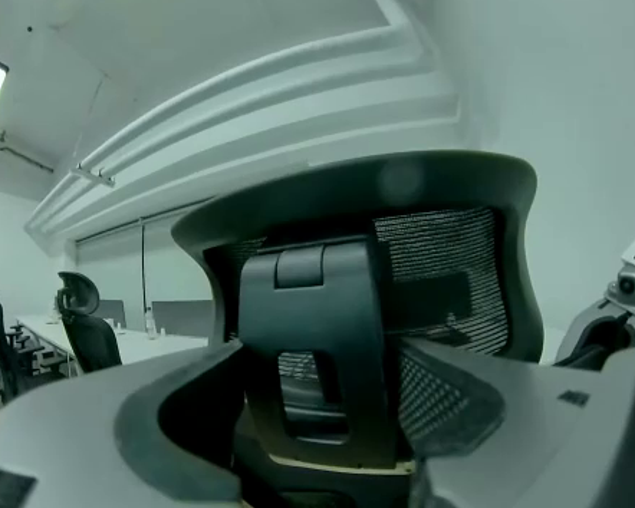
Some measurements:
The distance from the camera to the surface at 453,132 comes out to 102.5 cm.
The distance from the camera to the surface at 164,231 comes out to 166.0 cm.
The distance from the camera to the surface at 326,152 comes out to 118.6 cm.
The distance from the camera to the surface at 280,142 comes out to 123.1 cm.
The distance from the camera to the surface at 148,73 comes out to 128.3 cm.
